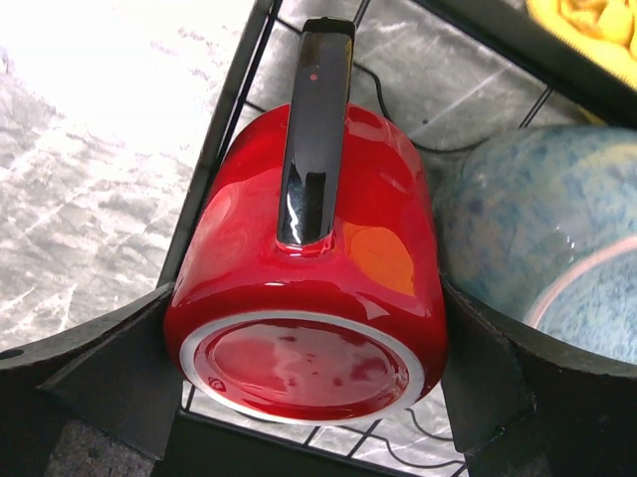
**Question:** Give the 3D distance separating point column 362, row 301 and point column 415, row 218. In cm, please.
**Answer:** 3.8 centimeters

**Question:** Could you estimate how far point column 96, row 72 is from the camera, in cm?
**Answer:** 18.6 centimeters

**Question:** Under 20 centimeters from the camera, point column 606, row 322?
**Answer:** yes

